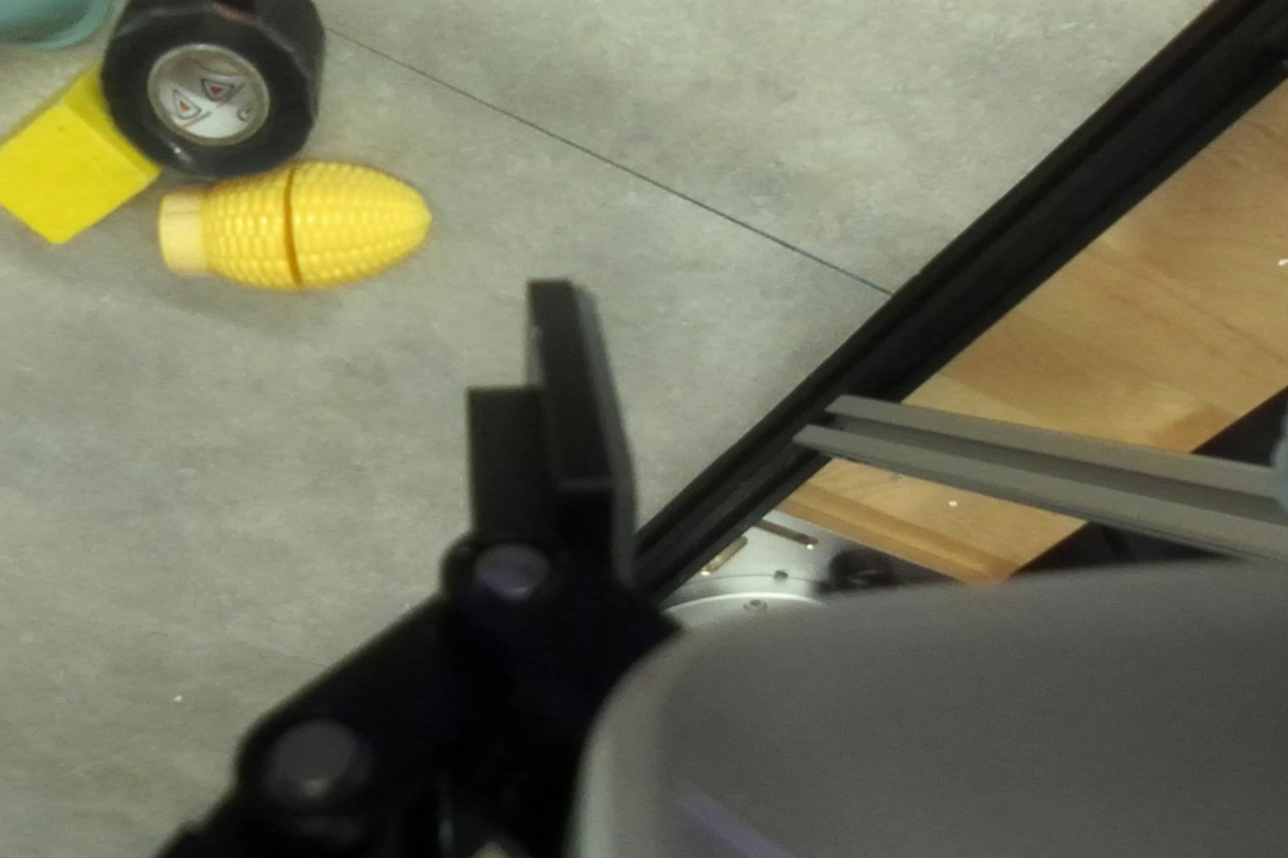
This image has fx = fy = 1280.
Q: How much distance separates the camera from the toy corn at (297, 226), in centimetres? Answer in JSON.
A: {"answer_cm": 36.2}
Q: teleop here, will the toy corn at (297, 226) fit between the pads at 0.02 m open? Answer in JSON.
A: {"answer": false}
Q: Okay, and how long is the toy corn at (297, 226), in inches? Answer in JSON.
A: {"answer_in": 3.1}
